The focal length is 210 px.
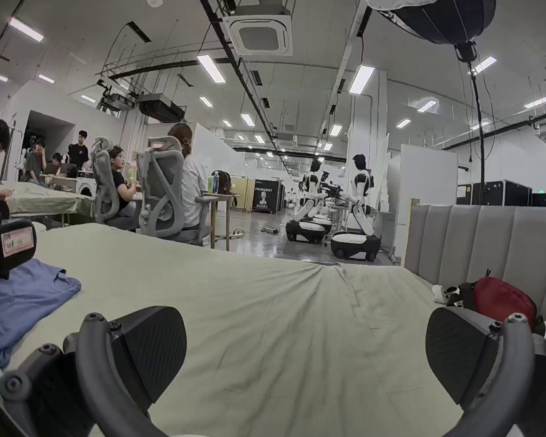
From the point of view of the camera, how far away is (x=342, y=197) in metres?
2.933

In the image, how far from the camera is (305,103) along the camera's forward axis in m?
7.168

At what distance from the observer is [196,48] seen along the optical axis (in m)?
4.729

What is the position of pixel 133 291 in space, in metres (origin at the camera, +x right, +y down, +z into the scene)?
(-0.411, 0.215, 0.533)

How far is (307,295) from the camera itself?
26.74 inches

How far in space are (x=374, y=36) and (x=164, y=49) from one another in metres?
6.085

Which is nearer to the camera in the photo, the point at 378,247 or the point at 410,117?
the point at 378,247

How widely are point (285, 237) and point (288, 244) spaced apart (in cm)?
57.0

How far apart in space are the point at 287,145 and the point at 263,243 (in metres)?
5.479

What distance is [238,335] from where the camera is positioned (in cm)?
43.7

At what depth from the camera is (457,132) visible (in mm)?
5370

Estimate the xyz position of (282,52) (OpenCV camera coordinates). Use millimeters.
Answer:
(46, -2833, 2972)

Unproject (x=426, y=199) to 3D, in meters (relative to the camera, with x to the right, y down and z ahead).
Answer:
(2.258, -0.255, 2.625)

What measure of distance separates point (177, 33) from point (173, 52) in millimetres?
938

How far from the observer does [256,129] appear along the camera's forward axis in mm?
7983

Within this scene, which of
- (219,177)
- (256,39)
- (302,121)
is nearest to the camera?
(219,177)

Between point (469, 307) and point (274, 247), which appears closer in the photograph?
point (469, 307)

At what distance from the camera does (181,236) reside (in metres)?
1.485

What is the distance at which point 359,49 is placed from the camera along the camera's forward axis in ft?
13.543

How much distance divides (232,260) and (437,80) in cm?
752.3

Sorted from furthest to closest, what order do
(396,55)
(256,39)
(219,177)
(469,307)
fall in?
(396,55) → (256,39) → (219,177) → (469,307)

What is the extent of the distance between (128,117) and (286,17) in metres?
6.689

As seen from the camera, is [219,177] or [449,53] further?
[449,53]
